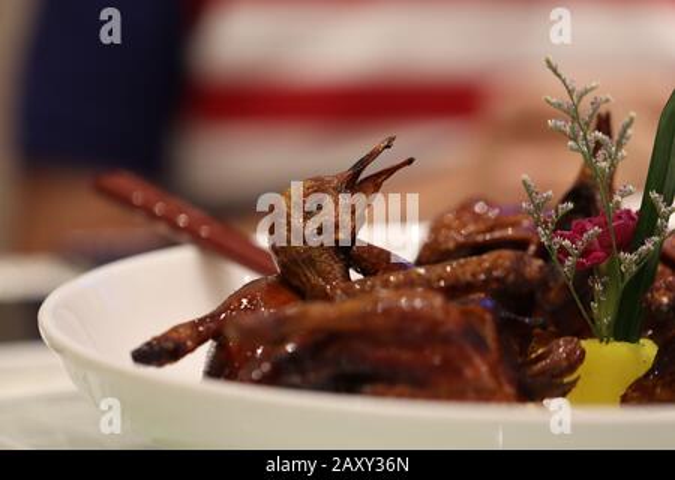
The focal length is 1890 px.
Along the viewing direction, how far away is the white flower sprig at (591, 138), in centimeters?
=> About 58.1 centimeters.
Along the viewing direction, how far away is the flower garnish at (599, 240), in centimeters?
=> About 59.2 centimeters.
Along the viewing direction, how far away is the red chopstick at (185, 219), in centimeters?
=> About 74.6 centimeters.
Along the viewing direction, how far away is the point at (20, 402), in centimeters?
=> About 68.7 centimeters.
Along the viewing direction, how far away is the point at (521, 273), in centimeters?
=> About 57.8 centimeters.
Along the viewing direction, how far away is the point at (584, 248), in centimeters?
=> About 58.2 centimeters.
